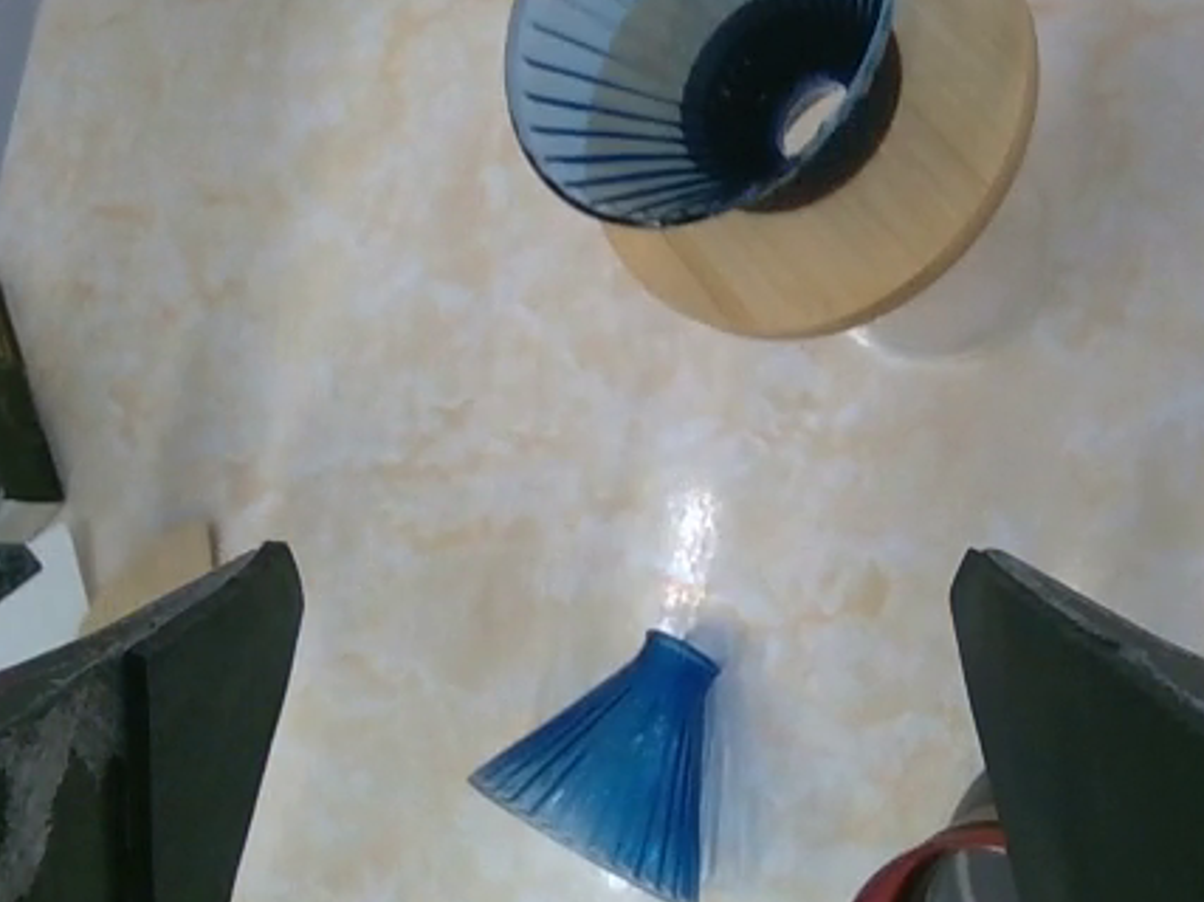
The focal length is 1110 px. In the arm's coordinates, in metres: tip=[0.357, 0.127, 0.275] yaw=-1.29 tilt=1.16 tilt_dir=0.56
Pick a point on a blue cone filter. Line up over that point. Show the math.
Blue cone filter: pixel (607, 779)
Going straight down, the gripper lands at: (1040, 623)
Offset right in the image ≈ -0.144 m
Offset up in the image ≈ -0.055 m
Image right, in the arm's axes = (cos(yaw), sin(yaw)) = (cos(-1.29), sin(-1.29)) = (0.277, -0.961)
Image up, in the arm's axes = (-sin(yaw), cos(yaw)) = (0.961, 0.277)
Move = offset right · image right + offset up · image up = -0.144 · (0.277, -0.961) + (-0.055) · (0.961, 0.277) = (-0.093, 0.123) m
Goal = tip + move = (0.357, 0.127) + (-0.093, 0.123) = (0.264, 0.250) m
Distance to move = √((-0.093)² + 0.123²) = 0.154 m
Lined up before moving (within 0.02 m)? 0.154 ≥ 0.02, so no
